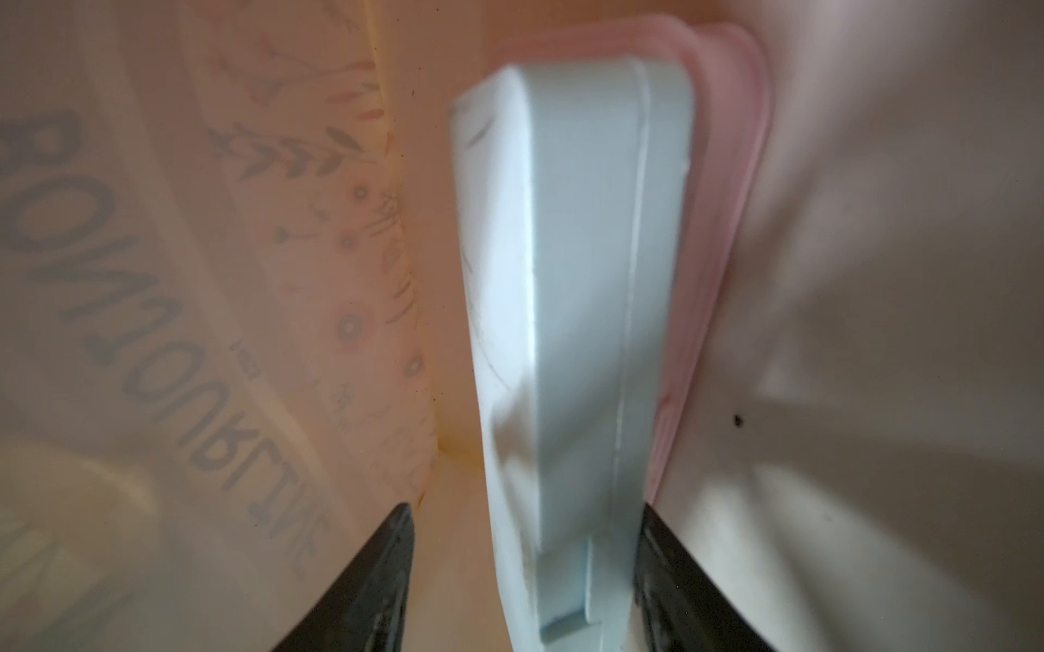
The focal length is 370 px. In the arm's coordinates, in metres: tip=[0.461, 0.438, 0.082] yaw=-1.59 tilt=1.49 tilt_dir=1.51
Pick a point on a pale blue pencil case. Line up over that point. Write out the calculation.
Pale blue pencil case: pixel (576, 282)
Spot straight below the gripper: (518, 528)
Gap right in the picture ≈ 0.013 m
Gap up in the picture ≈ 0.067 m
Picture right, in the arm's axes = (cos(yaw), sin(yaw)) = (cos(-1.59), sin(-1.59)) = (-0.019, -1.000)
Picture up, in the arm's axes = (-sin(yaw), cos(yaw)) = (1.000, -0.019)
Move = gap right × picture right + gap up × picture up = 0.013 × (-0.019, -1.000) + 0.067 × (1.000, -0.019) = (0.067, -0.014) m
New position = tip + move = (0.461, 0.438) + (0.067, -0.014) = (0.528, 0.424) m
Length of the move = √(0.067² + (-0.014)²) = 0.068 m
Lined up before the move (within 0.02 m)? 0.068 ≥ 0.02, so no
